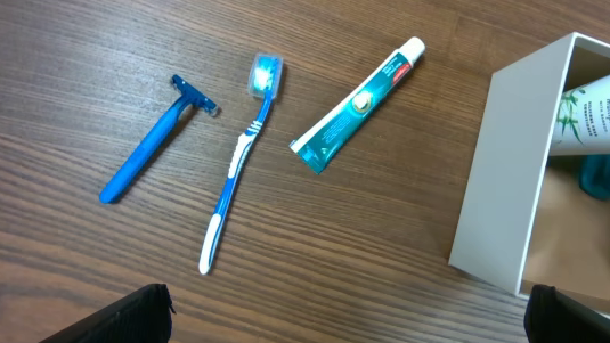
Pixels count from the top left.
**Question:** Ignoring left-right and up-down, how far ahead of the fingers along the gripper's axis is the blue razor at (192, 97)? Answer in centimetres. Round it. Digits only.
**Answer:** 21

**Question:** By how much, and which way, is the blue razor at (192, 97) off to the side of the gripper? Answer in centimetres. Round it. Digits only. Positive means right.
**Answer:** -12

